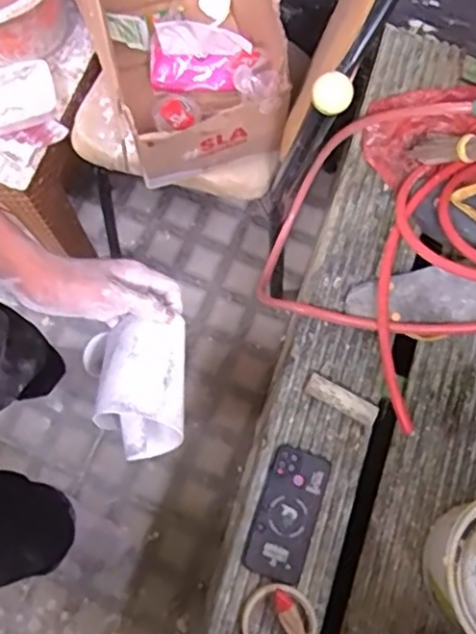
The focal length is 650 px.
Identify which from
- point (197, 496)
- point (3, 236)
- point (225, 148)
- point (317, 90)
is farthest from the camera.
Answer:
point (197, 496)

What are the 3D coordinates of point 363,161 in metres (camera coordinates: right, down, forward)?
(0.202, -0.252, 1.043)

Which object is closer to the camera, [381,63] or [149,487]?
[381,63]

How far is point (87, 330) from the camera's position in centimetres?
152.1

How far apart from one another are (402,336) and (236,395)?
58.2 cm

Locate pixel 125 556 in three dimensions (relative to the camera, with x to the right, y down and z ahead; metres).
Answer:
(-0.239, 0.506, 1.400)

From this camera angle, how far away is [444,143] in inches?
38.28

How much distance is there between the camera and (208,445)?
145.5cm

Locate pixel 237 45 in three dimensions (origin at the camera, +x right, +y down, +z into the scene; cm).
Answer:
(-0.1, -42.6, 100.1)

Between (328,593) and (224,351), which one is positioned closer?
(328,593)

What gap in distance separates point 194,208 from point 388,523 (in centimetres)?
92.9

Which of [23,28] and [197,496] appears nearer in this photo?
[23,28]

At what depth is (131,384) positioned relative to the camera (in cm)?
53.3

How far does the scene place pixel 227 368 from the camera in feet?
4.966

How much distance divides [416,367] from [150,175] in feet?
1.666

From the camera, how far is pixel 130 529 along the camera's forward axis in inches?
55.98

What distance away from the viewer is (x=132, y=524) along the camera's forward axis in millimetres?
1425

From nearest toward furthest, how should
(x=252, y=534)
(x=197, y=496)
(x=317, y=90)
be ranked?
(x=317, y=90) → (x=252, y=534) → (x=197, y=496)

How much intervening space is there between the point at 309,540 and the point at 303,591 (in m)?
0.063

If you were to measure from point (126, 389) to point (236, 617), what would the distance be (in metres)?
0.485

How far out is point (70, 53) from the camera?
3.800ft

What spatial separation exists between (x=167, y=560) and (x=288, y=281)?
672 millimetres

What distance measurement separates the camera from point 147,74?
3.429 feet
